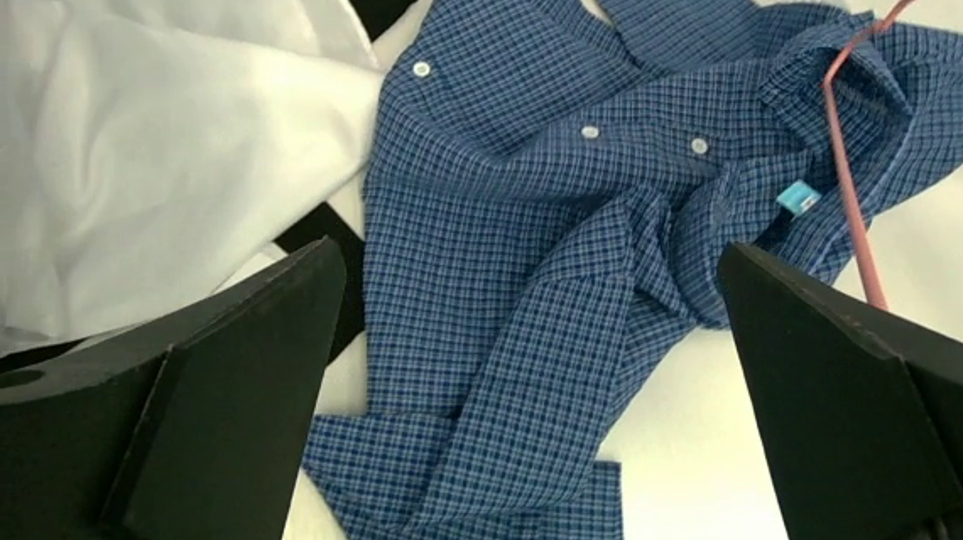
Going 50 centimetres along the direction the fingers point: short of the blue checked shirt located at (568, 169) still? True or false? False
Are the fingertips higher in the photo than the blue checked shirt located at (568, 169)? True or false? False.
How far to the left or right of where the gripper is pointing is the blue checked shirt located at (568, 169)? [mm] 18 millimetres to the right, approximately.
